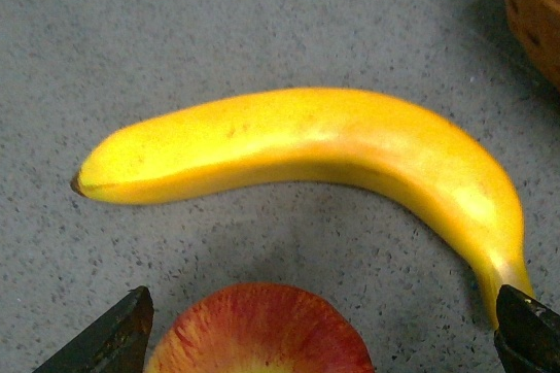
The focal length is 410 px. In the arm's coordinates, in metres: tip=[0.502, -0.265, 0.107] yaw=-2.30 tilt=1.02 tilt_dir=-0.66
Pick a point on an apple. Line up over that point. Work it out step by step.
Apple: pixel (260, 366)
Where the gripper would land: (316, 303)
Error right in the image ≈ -0.014 m
Error up in the image ≈ -0.017 m
Image right, in the arm's axes = (cos(yaw), sin(yaw)) = (cos(-2.30), sin(-2.30)) = (-0.666, -0.746)
Image up, in the arm's axes = (-sin(yaw), cos(yaw)) = (0.746, -0.666)
Move = error right × image right + error up × image up = -0.014 × (-0.666, -0.746) + (-0.017) × (0.746, -0.666) = (-0.003, 0.022) m
Goal = tip + move = (0.502, -0.265) + (-0.003, 0.022) = (0.499, -0.243) m
Length of the move = √((-0.003)² + 0.022²) = 0.022 m
Already lined up (within 0.02 m)? 0.022 ≥ 0.02, so no
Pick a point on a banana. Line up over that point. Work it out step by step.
Banana: pixel (379, 143)
Where the gripper would land: (316, 303)
Error right in the image ≈ 0.026 m
Error up in the image ≈ 0.066 m
Image right, in the arm's axes = (cos(yaw), sin(yaw)) = (cos(-2.30), sin(-2.30)) = (-0.666, -0.746)
Image up, in the arm's axes = (-sin(yaw), cos(yaw)) = (0.746, -0.666)
Move = error right × image right + error up × image up = 0.026 × (-0.666, -0.746) + 0.066 × (0.746, -0.666) = (0.032, -0.063) m
Goal = tip + move = (0.502, -0.265) + (0.032, -0.063) = (0.534, -0.328) m
Length of the move = √(0.032² + (-0.063)²) = 0.071 m
Already lined up (within 0.02 m)? 0.071 ≥ 0.02, so no
